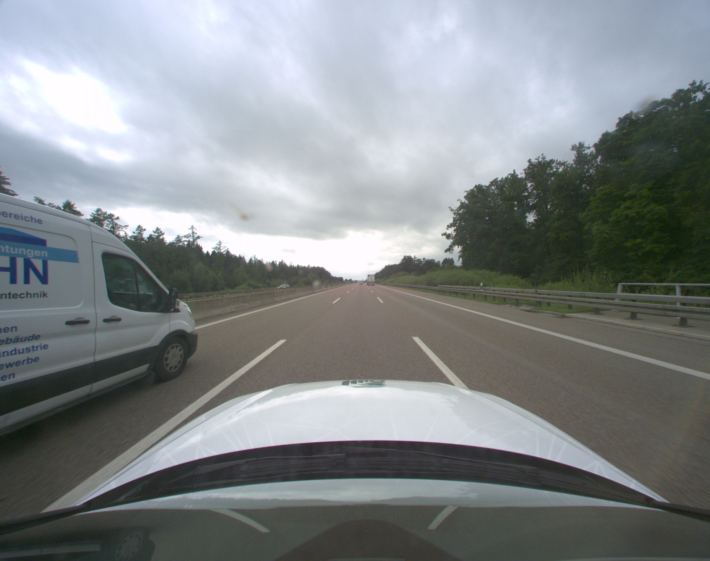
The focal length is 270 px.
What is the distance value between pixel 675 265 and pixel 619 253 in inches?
384

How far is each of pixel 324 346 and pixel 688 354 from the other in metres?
7.48

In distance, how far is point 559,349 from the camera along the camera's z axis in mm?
5730

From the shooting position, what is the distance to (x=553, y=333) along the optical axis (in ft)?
24.2

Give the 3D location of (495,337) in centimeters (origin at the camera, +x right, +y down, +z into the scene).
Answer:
(356, 153, 700)

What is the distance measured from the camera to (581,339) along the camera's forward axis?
668 centimetres

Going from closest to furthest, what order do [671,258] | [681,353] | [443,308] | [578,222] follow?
[681,353] < [443,308] < [671,258] < [578,222]

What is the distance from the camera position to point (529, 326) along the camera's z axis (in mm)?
8653

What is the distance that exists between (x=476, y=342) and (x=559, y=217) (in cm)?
4275

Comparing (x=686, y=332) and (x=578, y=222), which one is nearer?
(x=686, y=332)

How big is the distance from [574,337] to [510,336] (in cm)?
158

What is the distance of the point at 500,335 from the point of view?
7.24 meters

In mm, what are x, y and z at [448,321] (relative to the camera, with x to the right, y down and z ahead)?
(3268, 1546, 9804)

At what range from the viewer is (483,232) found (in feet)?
175

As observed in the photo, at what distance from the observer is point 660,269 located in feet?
84.7

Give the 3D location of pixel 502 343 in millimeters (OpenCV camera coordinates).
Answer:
(3395, 1513, 6320)

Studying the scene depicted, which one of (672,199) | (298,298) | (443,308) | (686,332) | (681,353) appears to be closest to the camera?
(681,353)

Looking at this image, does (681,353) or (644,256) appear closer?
(681,353)

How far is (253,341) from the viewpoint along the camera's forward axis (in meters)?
7.05

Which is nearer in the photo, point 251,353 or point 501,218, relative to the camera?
point 251,353

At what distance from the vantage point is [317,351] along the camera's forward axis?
591 cm

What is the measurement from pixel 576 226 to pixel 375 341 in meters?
42.9

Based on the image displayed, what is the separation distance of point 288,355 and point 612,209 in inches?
1527
